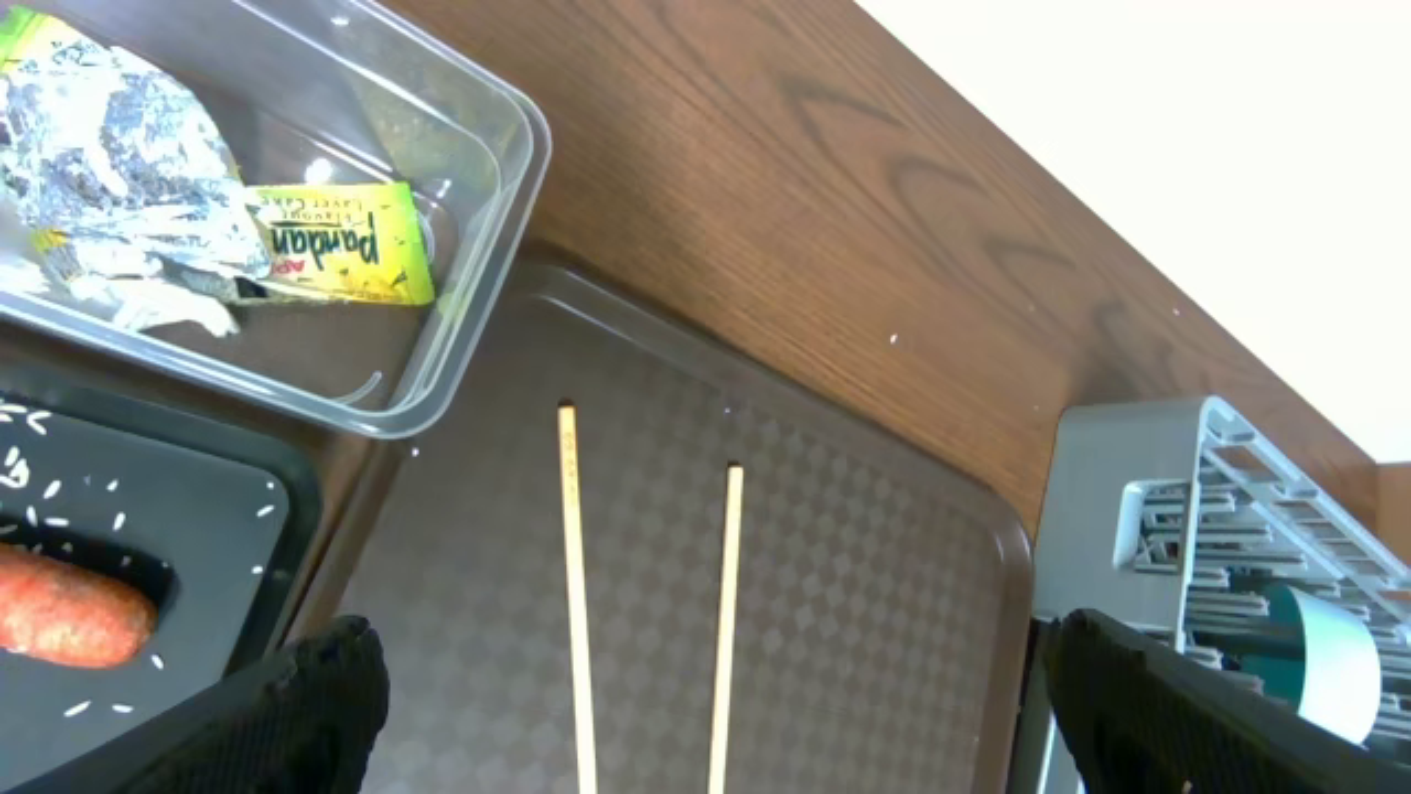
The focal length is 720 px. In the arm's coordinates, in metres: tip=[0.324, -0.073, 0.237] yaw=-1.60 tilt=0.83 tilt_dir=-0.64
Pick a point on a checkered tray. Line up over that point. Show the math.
Checkered tray: pixel (885, 548)
Going straight down, the gripper lands at: (400, 568)
Error right in the picture ≈ 0.275 m
Error up in the picture ≈ 0.008 m
Picture right, in the arm's axes = (cos(yaw), sin(yaw)) = (cos(-1.60), sin(-1.60)) = (-0.029, -1.000)
Picture up, in the arm's axes = (-sin(yaw), cos(yaw)) = (1.000, -0.029)
Move = error right * picture right + error up * picture up = 0.275 * (-0.029, -1.000) + 0.008 * (1.000, -0.029) = (0.000, -0.275) m
New position = tip + move = (0.324, -0.073) + (0.000, -0.275) = (0.324, -0.348) m
Length of the move = sqrt(0.000^2 + (-0.275)^2) = 0.275 m
Lined up already (within 0.02 m)? 0.275 >= 0.02, so no
